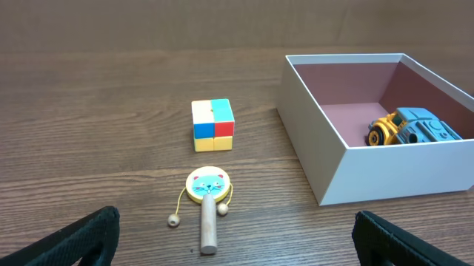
1. If the image is read out row by row starting from the top, is the cube at column 212, row 115 reached after the yellow cat-face rattle?
A) no B) yes
A) no
2. Sweeping the toy truck away from the cube at column 212, row 115 means moving it which way in the image, left or right?
A) right B) left
A) right
3. Suppose a haze effect is added that grows stronger toward the top of the picture; which of the toy truck or the yellow cat-face rattle looks hazier?
A) the toy truck B) the yellow cat-face rattle
A) the toy truck
4. Fill the blank with left or right so the sentence is correct for the camera view: 'The gripper is not to the ___ of the toy truck.'
A) left B) right
B) right
